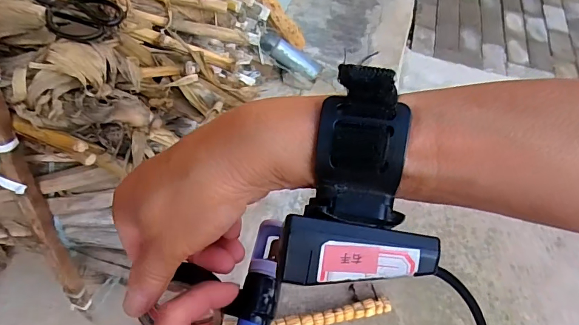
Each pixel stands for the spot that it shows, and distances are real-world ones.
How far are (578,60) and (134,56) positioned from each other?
2.382 meters

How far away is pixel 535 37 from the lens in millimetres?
2335

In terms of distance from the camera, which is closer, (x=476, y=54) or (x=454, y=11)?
(x=476, y=54)

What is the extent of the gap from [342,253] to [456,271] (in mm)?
1368

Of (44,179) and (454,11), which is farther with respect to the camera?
(454,11)

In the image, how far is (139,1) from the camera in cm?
74.9

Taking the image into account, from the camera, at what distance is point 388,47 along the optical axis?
6.543ft

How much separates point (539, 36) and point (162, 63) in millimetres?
2386

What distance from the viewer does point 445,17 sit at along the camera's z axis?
2.349 metres

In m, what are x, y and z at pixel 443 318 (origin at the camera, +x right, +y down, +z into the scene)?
(0.480, 0.484, 1.297)

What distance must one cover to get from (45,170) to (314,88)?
1.217 meters

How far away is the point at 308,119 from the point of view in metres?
0.172

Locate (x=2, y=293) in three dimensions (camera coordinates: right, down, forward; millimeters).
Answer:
(-806, 368, 1174)

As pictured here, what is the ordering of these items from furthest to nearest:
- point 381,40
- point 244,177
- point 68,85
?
1. point 381,40
2. point 68,85
3. point 244,177

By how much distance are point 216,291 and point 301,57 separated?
5.156ft

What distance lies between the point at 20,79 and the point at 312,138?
0.543m

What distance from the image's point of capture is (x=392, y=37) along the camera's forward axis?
6.657 feet

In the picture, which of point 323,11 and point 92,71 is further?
point 323,11

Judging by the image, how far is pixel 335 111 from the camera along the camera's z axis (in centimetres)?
16.9

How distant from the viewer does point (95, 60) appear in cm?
59.6

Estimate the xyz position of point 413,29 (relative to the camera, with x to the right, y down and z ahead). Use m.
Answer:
(0.667, -0.716, 2.243)

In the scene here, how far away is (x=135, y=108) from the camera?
0.676m

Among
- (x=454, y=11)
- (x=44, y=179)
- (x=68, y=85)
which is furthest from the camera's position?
(x=454, y=11)
